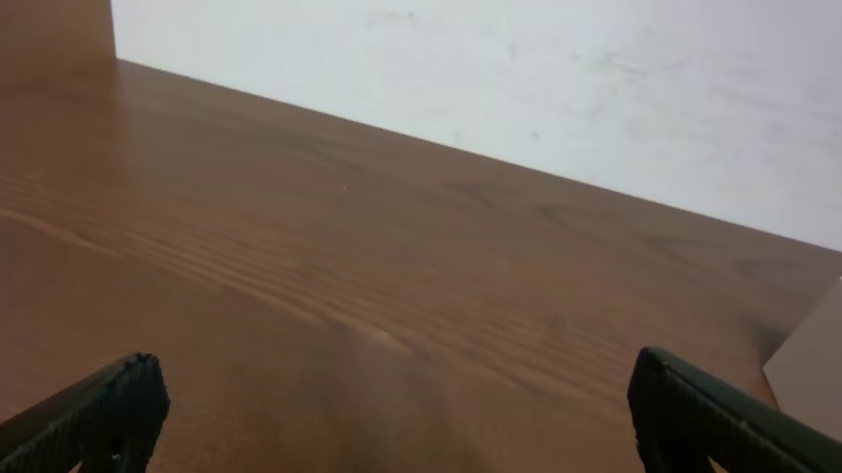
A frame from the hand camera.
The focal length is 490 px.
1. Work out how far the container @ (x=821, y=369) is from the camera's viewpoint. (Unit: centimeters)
approx. 30.5cm
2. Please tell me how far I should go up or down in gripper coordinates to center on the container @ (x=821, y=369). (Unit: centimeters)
down: 15.6cm
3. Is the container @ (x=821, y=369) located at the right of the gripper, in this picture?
yes
